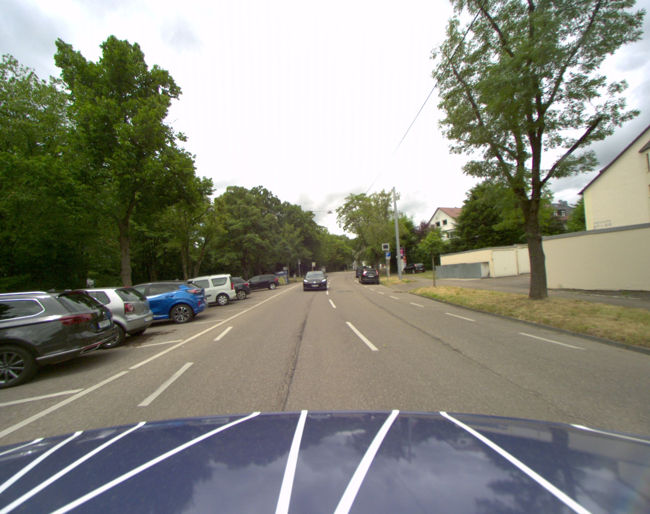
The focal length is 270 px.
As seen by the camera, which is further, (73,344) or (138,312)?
(138,312)

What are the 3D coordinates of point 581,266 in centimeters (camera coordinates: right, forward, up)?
(1083, 1237, -46)

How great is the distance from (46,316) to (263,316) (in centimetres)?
641

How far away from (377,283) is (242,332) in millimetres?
22536

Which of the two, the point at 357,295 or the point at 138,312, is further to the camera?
the point at 357,295

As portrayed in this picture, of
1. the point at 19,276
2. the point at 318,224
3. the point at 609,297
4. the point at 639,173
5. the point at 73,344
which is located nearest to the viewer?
the point at 73,344

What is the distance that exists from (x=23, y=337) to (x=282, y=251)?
113 ft

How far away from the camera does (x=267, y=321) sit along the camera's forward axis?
29.3 ft

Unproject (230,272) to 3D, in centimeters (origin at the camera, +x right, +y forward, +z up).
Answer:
(-1706, 4720, -276)

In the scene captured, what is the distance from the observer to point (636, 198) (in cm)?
2736

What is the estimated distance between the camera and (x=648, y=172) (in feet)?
86.8

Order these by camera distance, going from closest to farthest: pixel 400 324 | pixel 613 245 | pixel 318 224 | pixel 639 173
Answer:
pixel 400 324 < pixel 613 245 < pixel 639 173 < pixel 318 224

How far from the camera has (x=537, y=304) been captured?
8.75 meters

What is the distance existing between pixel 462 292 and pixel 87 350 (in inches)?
600

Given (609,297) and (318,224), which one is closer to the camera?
(609,297)

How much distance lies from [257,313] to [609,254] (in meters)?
14.1

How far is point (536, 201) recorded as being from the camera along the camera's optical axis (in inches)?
341

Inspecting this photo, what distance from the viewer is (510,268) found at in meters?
22.7

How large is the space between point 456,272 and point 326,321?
63.4 ft

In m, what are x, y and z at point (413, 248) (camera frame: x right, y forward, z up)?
(14.01, 45.21, 1.22)

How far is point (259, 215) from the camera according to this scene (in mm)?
29945

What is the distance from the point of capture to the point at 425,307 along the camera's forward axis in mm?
11648

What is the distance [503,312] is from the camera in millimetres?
8855
